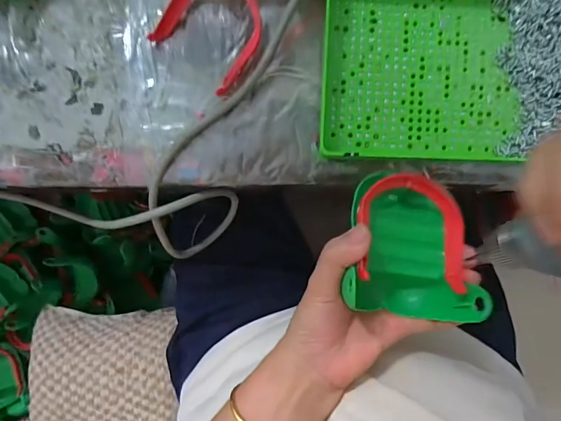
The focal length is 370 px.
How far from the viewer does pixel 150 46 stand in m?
0.30

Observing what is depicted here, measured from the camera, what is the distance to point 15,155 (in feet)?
0.99

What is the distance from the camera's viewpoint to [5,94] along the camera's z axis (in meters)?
0.30

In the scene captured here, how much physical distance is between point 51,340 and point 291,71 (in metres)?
0.44

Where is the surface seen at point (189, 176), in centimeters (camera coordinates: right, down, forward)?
(-7.5, -2.8, 31.2)

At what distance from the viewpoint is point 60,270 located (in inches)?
22.49

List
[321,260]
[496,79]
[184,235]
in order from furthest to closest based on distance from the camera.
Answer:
[184,235] → [496,79] → [321,260]

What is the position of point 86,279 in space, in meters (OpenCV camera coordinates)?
(-0.280, 0.100, 0.543)

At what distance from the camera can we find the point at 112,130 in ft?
1.00

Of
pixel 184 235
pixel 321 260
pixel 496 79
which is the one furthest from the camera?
pixel 184 235

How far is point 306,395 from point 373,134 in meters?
0.20

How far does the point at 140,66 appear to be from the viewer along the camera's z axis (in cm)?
30.6

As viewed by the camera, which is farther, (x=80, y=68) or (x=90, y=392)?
(x=90, y=392)

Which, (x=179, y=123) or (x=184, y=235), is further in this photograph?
(x=184, y=235)

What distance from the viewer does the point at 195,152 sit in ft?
1.01

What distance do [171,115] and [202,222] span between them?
16.2 cm

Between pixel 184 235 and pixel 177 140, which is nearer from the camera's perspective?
pixel 177 140

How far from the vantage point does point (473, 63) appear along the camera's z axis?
301 mm

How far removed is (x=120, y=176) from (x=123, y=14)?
0.424 ft

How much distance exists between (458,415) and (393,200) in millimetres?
158

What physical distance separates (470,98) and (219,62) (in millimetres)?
205

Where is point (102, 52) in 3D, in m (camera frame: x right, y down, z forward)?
(-0.142, -0.126, 0.306)

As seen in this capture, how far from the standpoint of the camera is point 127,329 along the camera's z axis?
483 millimetres
